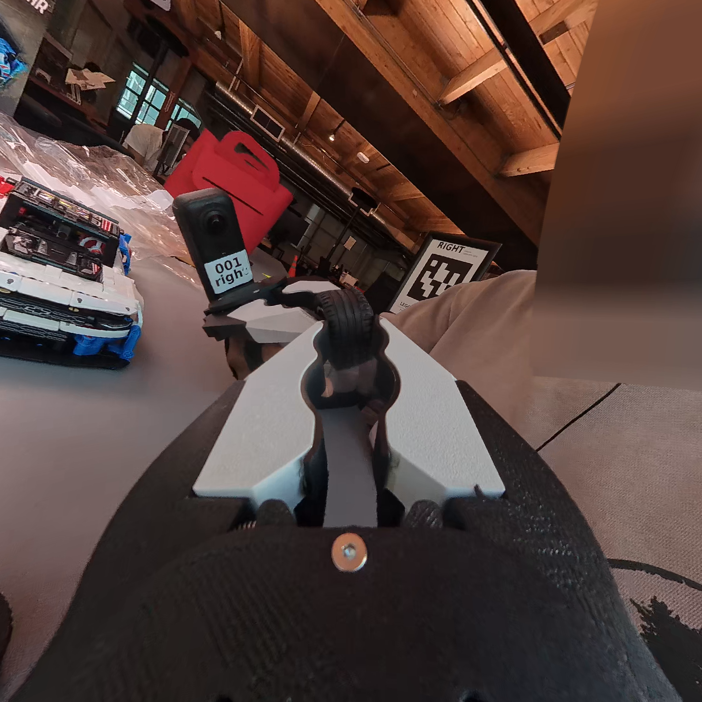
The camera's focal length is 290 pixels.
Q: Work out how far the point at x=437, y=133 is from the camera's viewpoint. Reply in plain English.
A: The point at x=437, y=133 is at a depth of 144.3 inches.
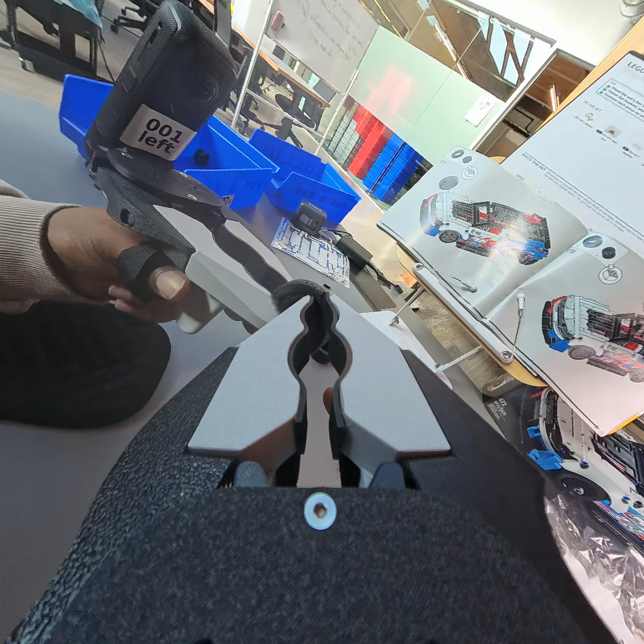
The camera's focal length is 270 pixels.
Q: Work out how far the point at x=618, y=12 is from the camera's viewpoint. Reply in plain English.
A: The point at x=618, y=12 is at a depth of 97.0 inches.
